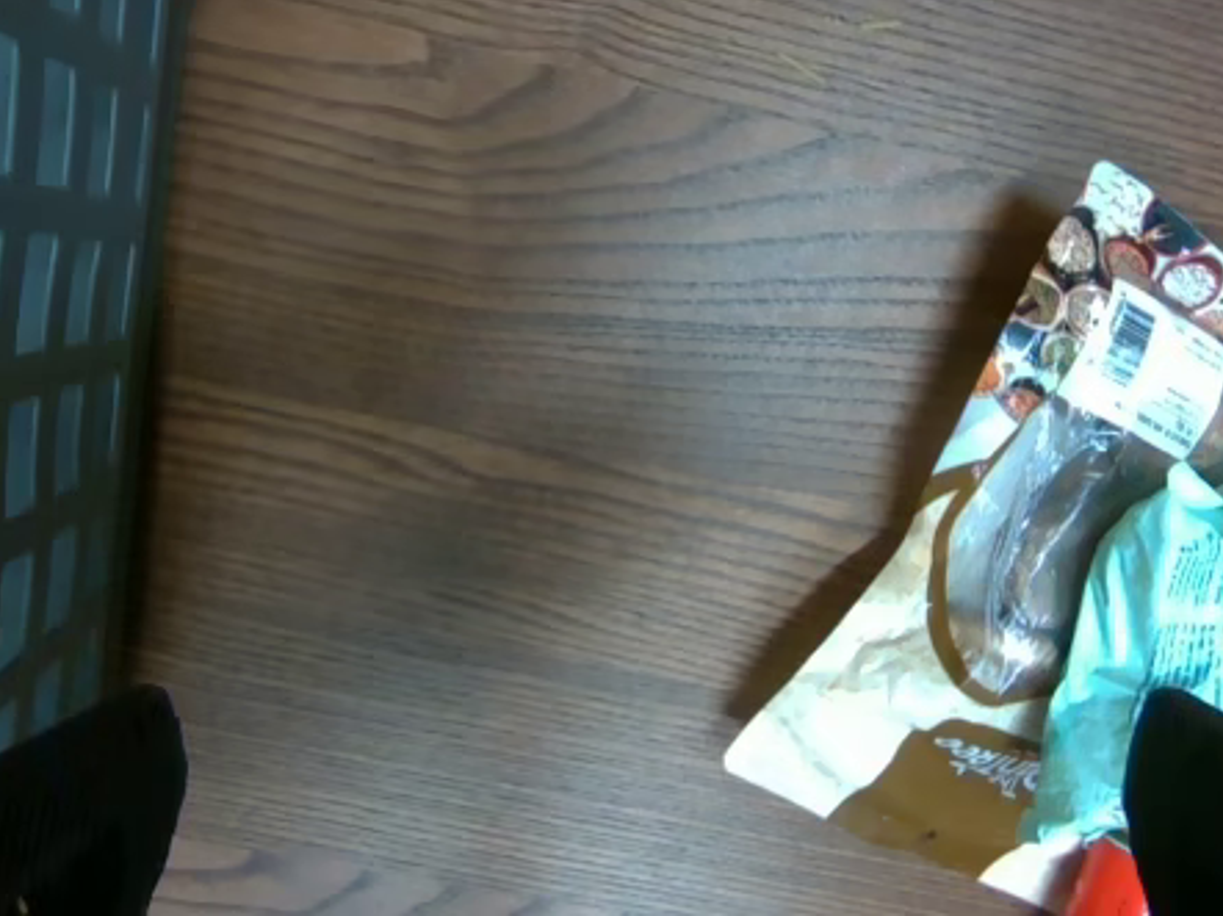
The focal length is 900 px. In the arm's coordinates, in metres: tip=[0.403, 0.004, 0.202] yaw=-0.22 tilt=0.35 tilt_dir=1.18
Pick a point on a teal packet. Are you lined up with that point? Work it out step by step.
Teal packet: pixel (1182, 557)
Spot straight below the gripper: (603, 451)
Error right in the image ≈ 0.169 m
Error up in the image ≈ -0.024 m
Image right, in the arm's axes = (cos(yaw), sin(yaw)) = (cos(-0.22), sin(-0.22)) = (0.976, -0.218)
Image up, in the arm's axes = (-sin(yaw), cos(yaw)) = (0.218, 0.976)
Move = error right × image right + error up × image up = 0.169 × (0.976, -0.218) + (-0.024) × (0.218, 0.976) = (0.160, -0.060) m
New position = tip + move = (0.403, 0.004) + (0.160, -0.060) = (0.563, -0.056) m
Length of the move = √(0.160² + (-0.060)²) = 0.171 m
Lined up (within 0.02 m)? 0.171 ≥ 0.02, so no
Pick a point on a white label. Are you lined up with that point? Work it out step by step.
White label: pixel (1146, 374)
Spot straight below the gripper: (603, 451)
Error right in the image ≈ 0.163 m
Error up in the image ≈ 0.029 m
Image right, in the arm's axes = (cos(yaw), sin(yaw)) = (cos(-0.22), sin(-0.22)) = (0.976, -0.218)
Image up, in the arm's axes = (-sin(yaw), cos(yaw)) = (0.218, 0.976)
Move = error right × image right + error up × image up = 0.163 × (0.976, -0.218) + 0.029 × (0.218, 0.976) = (0.165, -0.007) m
New position = tip + move = (0.403, 0.004) + (0.165, -0.007) = (0.568, -0.003) m
Length of the move = √(0.165² + (-0.007)²) = 0.165 m
Lined up (within 0.02 m)? 0.165 ≥ 0.02, so no
